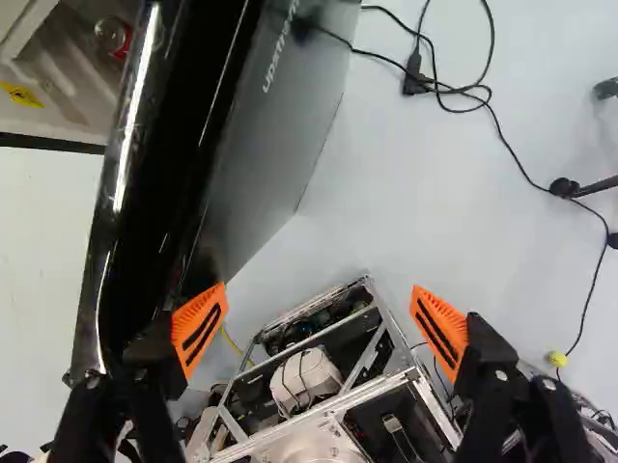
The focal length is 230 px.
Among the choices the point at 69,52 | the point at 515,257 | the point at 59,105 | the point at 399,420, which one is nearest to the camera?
the point at 59,105

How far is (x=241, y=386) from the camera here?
670mm

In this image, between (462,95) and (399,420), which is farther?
(462,95)

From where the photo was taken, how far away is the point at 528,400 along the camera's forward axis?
0.324 feet

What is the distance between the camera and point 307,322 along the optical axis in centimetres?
92.5

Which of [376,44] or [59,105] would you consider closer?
[59,105]

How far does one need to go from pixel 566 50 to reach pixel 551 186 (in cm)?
47.5

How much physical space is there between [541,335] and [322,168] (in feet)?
4.023

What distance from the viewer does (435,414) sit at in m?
0.435

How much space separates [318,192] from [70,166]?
3.159ft

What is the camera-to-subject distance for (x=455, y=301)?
0.986 metres

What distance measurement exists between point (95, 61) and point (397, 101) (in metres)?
0.817

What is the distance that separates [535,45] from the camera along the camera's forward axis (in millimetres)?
755

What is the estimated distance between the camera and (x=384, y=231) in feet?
3.018

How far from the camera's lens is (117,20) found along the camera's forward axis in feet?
1.099

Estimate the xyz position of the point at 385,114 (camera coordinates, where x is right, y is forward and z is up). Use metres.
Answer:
(0.242, 0.821, 0.458)

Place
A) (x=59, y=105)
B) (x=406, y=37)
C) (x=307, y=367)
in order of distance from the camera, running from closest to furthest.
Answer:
(x=59, y=105) < (x=307, y=367) < (x=406, y=37)

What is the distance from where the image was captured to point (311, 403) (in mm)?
551

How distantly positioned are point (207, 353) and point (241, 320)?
248mm

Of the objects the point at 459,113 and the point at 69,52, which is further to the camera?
the point at 459,113

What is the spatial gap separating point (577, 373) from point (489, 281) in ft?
2.393

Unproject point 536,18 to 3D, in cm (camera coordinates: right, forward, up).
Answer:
(74.5, 73.3, 76.5)

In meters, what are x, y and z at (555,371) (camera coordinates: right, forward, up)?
(1.136, 1.063, -0.620)
